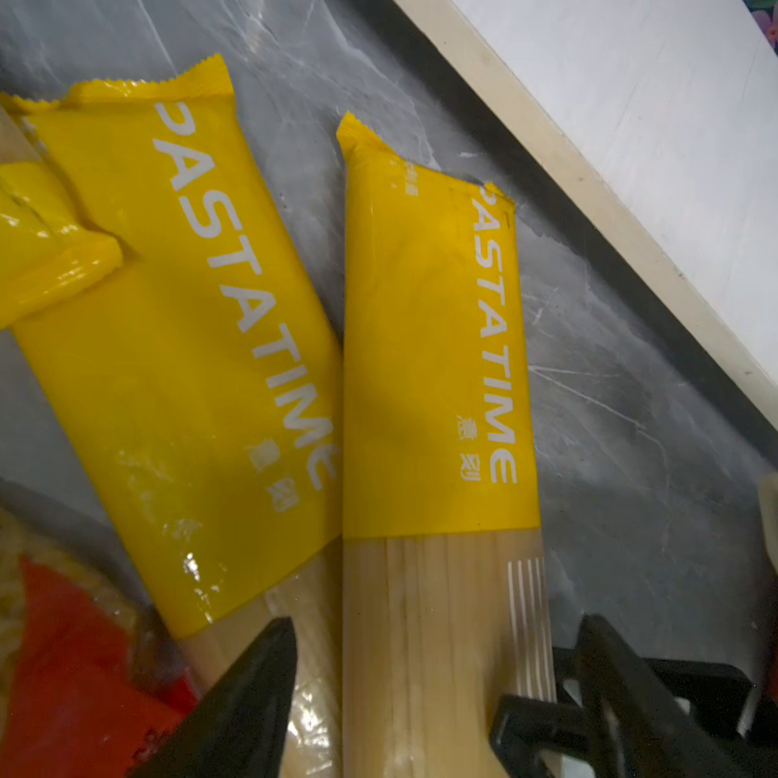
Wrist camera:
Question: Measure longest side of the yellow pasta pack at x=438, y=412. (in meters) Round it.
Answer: I'd say 0.13m.

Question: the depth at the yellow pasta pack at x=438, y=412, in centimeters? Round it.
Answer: About 15cm.

